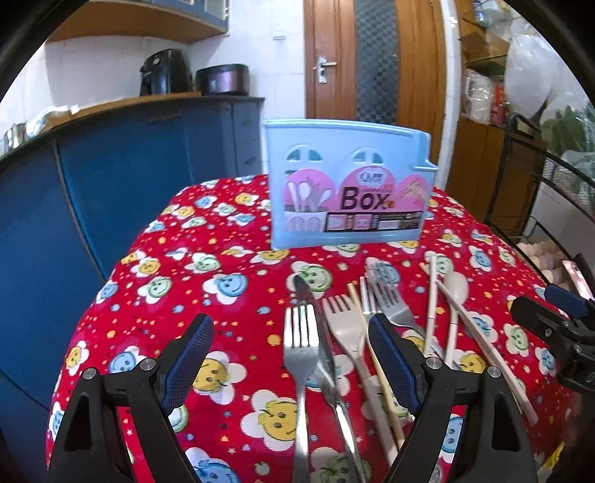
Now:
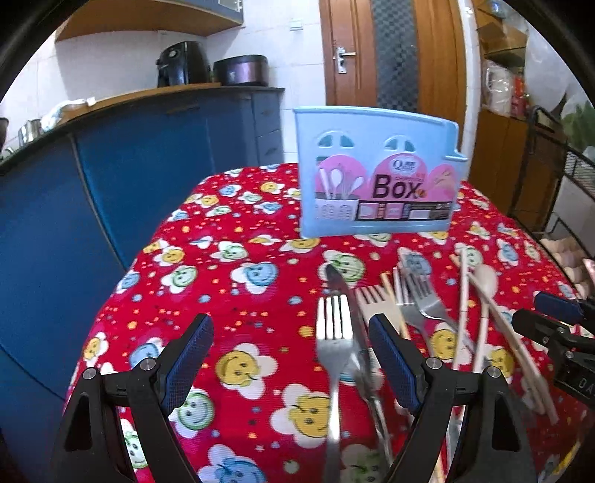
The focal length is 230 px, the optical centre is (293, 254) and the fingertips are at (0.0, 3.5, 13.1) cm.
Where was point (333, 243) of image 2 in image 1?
[301, 254]
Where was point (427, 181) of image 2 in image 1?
[395, 191]
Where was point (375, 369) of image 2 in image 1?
[340, 376]
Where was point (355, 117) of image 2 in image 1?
[323, 131]
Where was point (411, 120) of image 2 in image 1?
[380, 133]
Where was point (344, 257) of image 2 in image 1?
[312, 268]
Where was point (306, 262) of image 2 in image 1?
[275, 273]
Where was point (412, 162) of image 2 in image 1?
[379, 174]
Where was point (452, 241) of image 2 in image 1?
[422, 250]
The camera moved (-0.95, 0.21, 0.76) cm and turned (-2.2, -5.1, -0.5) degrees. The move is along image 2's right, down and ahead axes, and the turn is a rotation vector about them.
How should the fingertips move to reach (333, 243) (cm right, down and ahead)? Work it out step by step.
Same point in image 1: (301, 254)
Lens distortion: too large to triangulate
Depth by eye ≈ 21.6 cm
Right of the camera = (x - centre x) * depth / focal length = (333 - 293) * 21.6 / 230 = 3.8 cm
Down from the camera = (y - centre y) * depth / focal length = (243 - 254) * 21.6 / 230 = -1.0 cm
Offset = (right, down, depth) - fingertips = (3.8, -1.0, 21.6) - (0.0, 3.5, 13.1) = (3.8, -4.5, 8.5) cm
Between the fingers? no
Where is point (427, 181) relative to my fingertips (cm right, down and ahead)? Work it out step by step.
Same point in image 1: (395, 191)
Lens distortion: too large to triangulate
Depth by eye ≈ 19.6 cm
Right of the camera ≈ 13.6 cm
Down from the camera ≈ -7.5 cm
Offset = (right, down, depth) - fingertips = (13.6, -7.5, 19.6) - (0.0, 3.5, 13.1) = (13.6, -11.0, 6.5) cm
Between the fingers? no
